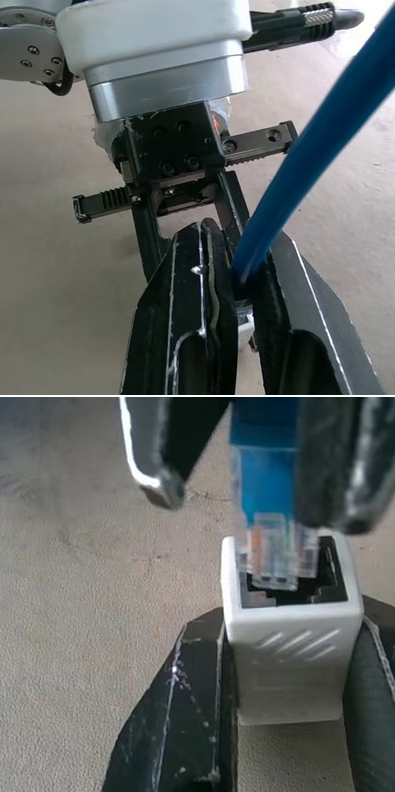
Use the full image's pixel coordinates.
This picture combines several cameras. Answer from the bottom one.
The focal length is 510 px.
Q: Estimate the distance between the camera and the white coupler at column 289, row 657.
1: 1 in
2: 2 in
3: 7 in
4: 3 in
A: 4
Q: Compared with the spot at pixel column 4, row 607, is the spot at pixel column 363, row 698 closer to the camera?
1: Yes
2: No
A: 1
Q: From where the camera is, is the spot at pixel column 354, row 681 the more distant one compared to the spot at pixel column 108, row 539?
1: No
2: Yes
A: 1
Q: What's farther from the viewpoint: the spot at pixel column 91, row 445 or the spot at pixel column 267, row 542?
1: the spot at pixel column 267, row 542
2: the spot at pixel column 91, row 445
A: 2
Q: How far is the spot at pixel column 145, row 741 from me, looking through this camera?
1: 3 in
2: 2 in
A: 1
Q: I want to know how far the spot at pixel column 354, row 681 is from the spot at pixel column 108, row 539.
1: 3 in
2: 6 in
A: 1
